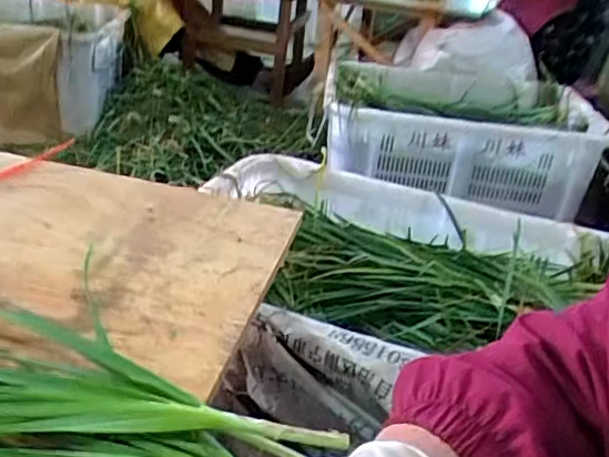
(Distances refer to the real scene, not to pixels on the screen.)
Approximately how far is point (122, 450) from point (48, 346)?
12.3 centimetres

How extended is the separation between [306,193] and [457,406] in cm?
85.4

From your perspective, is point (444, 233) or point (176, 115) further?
point (176, 115)

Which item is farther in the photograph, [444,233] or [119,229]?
[444,233]

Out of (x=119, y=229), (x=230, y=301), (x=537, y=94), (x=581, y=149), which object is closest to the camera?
(x=230, y=301)

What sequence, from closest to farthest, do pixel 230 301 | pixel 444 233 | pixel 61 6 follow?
pixel 230 301, pixel 444 233, pixel 61 6

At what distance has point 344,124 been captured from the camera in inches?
53.07

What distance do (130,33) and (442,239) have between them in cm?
109.8

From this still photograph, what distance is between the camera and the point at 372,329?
0.863 m

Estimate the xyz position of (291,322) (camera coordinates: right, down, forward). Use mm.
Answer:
(-15, 105, 715)

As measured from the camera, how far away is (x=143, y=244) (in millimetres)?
554

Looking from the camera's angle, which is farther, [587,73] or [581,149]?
[587,73]

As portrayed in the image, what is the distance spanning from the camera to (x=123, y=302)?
0.479 metres

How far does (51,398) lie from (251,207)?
310 millimetres

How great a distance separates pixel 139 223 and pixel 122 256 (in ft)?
0.205

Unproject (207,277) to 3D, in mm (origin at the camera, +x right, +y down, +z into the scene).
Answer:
(-78, 40, 514)

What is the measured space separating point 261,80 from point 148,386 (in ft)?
6.192

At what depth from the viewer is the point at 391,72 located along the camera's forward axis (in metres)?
1.591

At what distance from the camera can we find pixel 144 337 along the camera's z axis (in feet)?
1.455

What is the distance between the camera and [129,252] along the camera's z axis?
53.8 centimetres

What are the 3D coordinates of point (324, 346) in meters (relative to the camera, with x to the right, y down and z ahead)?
(0.021, 0.126, 0.685)

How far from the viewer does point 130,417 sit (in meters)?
0.344

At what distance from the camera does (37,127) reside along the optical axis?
5.511 feet
